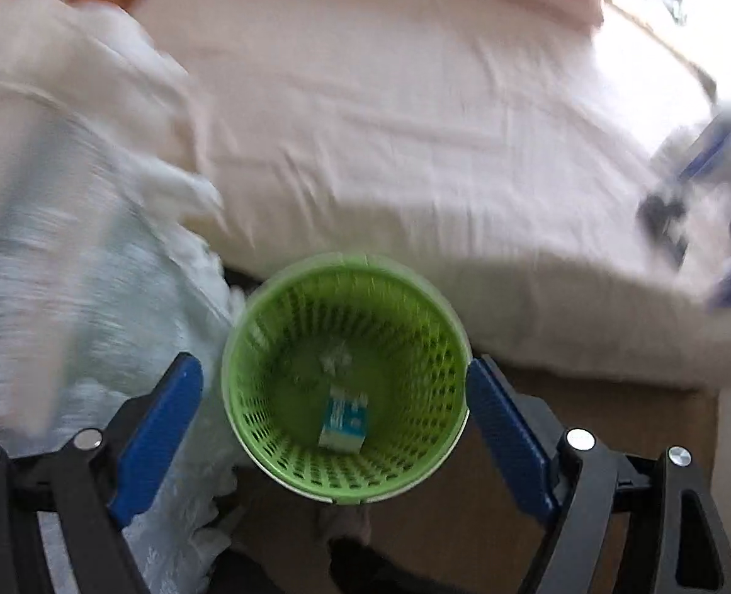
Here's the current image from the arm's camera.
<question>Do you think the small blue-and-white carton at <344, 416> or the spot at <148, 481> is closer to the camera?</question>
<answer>the spot at <148, 481></answer>
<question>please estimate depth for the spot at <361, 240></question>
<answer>Its depth is about 48.8 cm.</answer>
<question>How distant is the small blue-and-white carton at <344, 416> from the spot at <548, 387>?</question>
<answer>I get 64.7 cm.</answer>
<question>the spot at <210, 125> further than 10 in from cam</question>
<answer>Yep.</answer>
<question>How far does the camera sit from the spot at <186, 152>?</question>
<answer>Depth: 47.0 cm.</answer>
